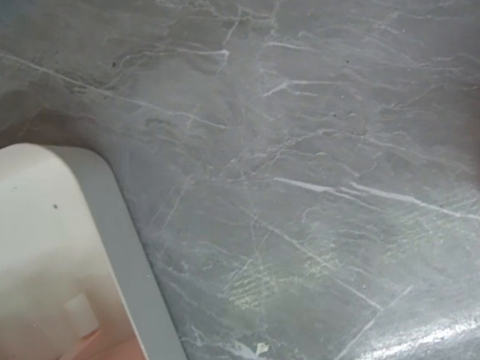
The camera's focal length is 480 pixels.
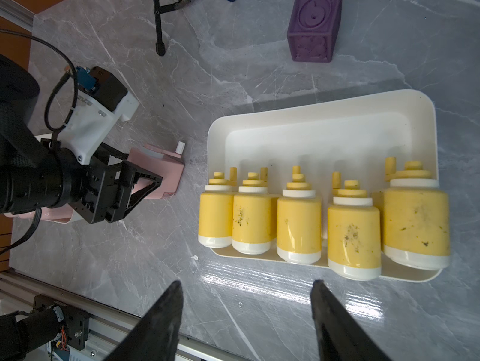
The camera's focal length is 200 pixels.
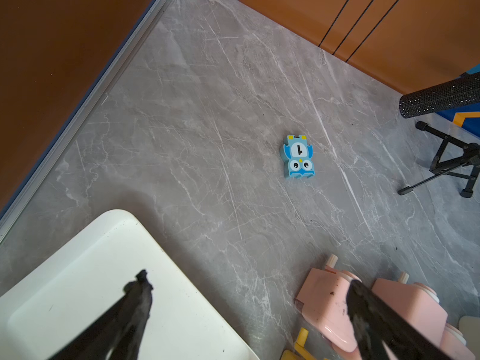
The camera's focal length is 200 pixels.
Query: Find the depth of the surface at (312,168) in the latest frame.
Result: Estimated at 33.3 cm.
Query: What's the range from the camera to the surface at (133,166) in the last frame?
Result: The depth is 30.6 cm.
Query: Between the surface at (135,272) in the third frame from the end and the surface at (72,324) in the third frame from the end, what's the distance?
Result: Close to 4.9 cm.
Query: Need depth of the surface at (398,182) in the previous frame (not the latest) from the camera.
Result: Roughly 18.0 cm from the viewpoint.
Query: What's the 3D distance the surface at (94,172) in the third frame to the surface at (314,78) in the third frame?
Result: ~41.6 cm
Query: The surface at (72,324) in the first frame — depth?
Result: Around 28.6 cm.
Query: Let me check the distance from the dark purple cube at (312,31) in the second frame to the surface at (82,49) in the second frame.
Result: Best guess: 58.2 cm.
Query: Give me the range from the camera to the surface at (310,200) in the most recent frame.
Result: The camera is 34.0 cm from the surface at (310,200) in the most recent frame.
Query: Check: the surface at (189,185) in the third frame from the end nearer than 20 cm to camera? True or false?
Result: false
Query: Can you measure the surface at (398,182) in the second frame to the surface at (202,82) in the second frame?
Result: That's roughly 32.8 cm.
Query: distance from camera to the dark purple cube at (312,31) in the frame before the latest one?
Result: I'd say 23.8 cm.
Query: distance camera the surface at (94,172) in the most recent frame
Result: Its depth is about 29.6 cm.
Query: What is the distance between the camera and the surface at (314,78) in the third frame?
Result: Close to 40.2 cm.
